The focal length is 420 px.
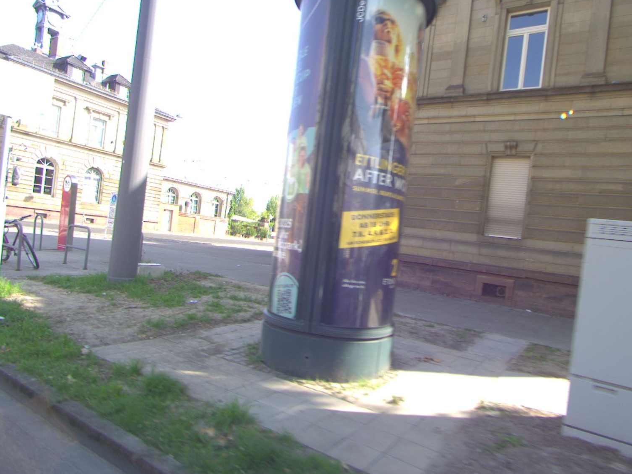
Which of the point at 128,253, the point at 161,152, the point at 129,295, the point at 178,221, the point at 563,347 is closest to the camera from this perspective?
the point at 563,347

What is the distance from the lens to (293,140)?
176 inches

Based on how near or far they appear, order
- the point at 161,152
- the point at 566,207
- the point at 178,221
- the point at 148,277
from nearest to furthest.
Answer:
the point at 148,277 → the point at 566,207 → the point at 161,152 → the point at 178,221

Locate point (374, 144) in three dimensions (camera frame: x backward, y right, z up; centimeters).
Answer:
(-416, 60, 90)

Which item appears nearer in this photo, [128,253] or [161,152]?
[128,253]

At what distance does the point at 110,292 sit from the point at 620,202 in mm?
10780

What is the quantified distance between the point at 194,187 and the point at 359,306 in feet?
158

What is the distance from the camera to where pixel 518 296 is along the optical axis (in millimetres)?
10235

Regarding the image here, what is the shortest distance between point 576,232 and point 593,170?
150 centimetres

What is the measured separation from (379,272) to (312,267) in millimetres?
713

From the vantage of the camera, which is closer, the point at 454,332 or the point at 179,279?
the point at 454,332

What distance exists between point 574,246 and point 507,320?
3.09 metres

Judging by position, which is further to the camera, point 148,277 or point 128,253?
point 148,277

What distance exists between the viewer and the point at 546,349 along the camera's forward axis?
5.97 m

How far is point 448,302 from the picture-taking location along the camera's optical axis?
32.3 ft

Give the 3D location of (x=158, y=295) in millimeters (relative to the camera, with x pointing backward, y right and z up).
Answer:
(-7046, -2556, -930)

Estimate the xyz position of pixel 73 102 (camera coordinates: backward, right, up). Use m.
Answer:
(-33.91, -18.48, 9.91)

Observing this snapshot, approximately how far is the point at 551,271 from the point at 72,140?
35238 millimetres

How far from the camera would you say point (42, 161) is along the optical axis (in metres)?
36.8

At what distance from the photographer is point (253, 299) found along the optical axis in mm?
7645

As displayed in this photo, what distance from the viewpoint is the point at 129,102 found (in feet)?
24.9

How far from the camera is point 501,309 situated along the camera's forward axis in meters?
9.66

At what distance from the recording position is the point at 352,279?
4155 millimetres
